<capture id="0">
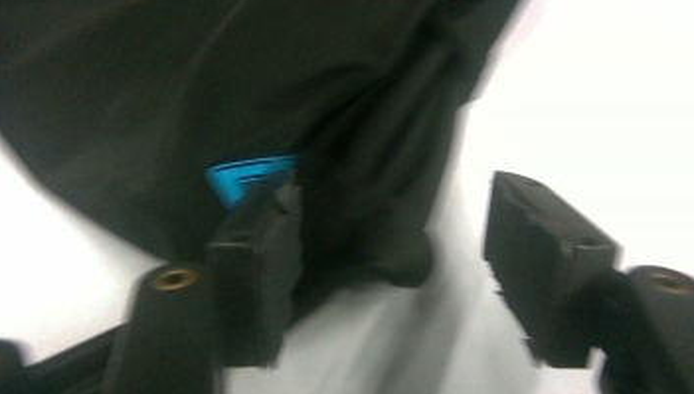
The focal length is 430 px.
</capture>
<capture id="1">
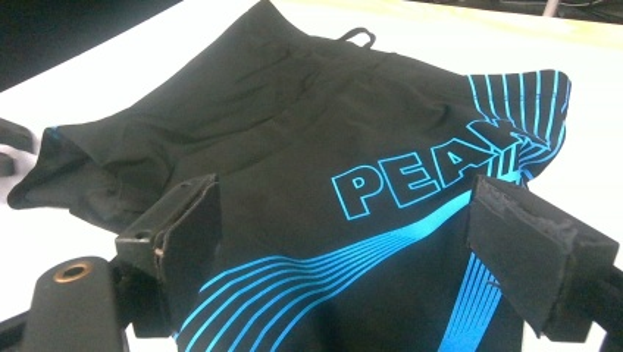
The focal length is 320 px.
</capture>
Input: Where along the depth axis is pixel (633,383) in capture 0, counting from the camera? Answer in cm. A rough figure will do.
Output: 6
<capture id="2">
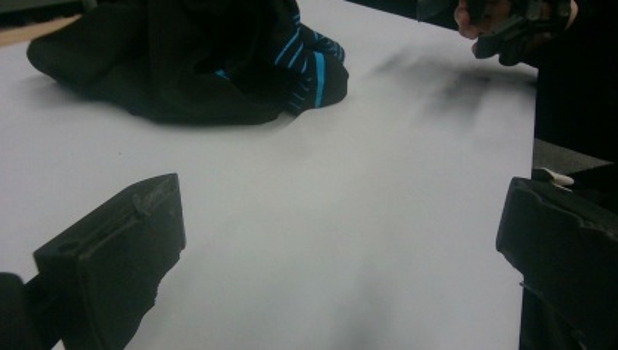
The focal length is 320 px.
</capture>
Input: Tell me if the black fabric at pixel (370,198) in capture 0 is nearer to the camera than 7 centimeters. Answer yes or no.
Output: No.
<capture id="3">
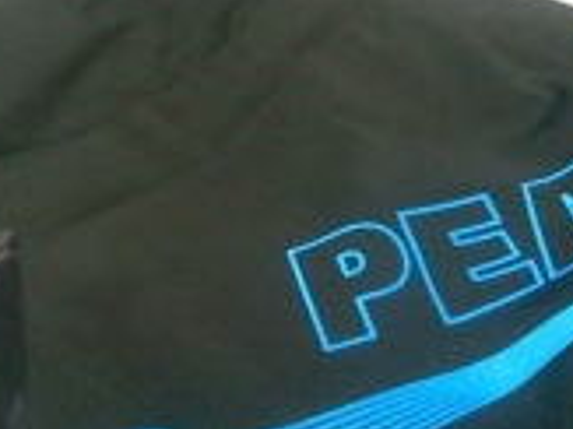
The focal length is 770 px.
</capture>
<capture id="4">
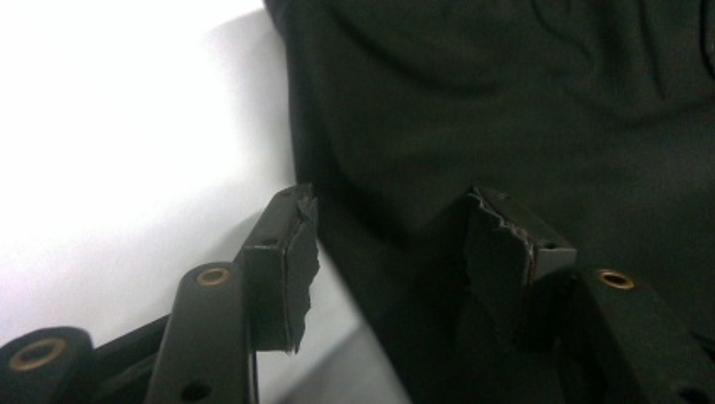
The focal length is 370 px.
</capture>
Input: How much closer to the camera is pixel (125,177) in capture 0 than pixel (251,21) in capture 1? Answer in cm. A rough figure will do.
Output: 24
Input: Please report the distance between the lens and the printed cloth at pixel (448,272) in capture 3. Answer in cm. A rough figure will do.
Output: 23
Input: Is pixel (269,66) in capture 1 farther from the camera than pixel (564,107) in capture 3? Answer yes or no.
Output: Yes.
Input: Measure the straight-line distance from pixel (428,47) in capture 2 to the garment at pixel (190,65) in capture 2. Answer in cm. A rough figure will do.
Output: 36
